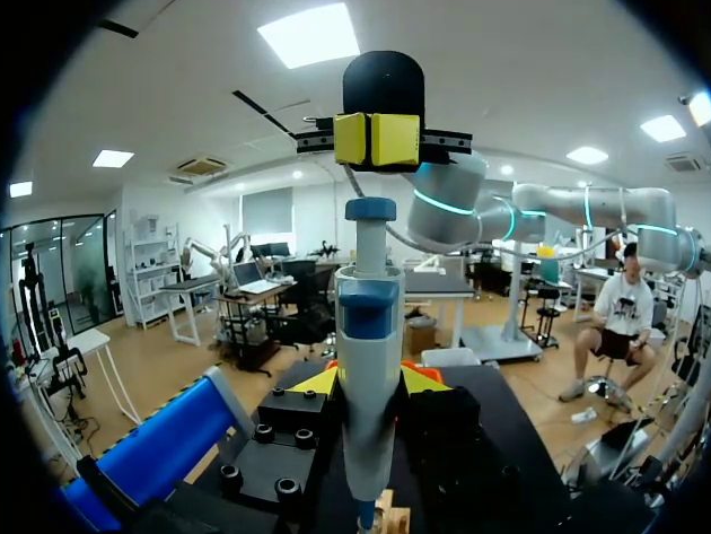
the surface at <214, 403> distance from the surface at <213, 256> ... 9 feet.
depth order the surface at <214, 403> vs the surface at <508, 324> - farther ... The surface at <508, 324>.
lens-to-surface at <213, 256> distance ... 8 feet.
farthest of the surface at <222, 219> and the surface at <229, 252> ... The surface at <222, 219>.
the surface at <255, 246> depth value ... 18 feet.
the surface at <203, 356> camera range ... 7 feet.
